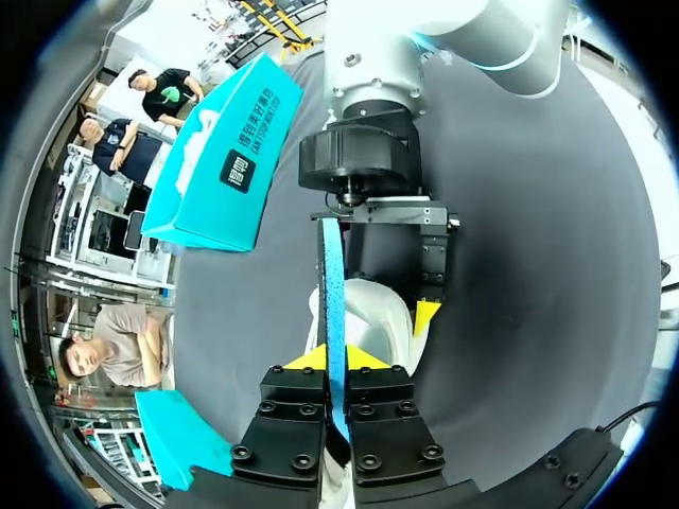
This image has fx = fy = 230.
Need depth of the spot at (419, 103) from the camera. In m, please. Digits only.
0.147

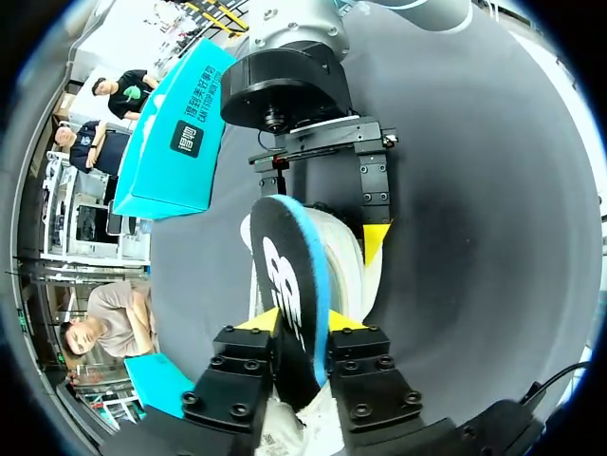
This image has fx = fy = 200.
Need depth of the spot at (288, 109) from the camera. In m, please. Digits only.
0.107

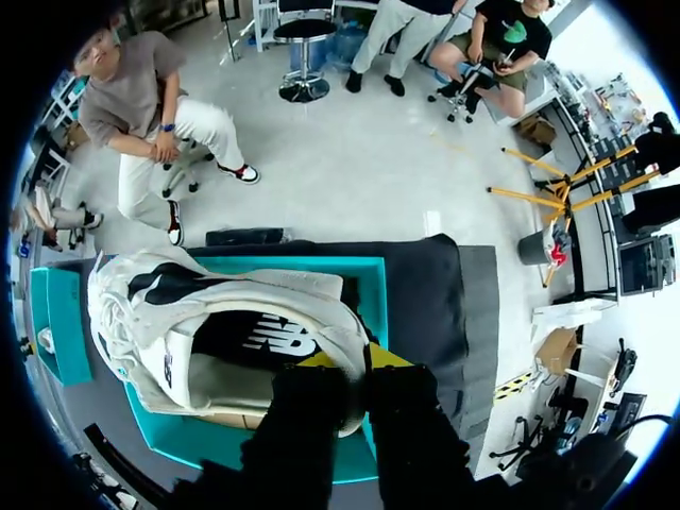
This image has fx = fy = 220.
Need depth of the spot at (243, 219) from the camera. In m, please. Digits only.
1.079

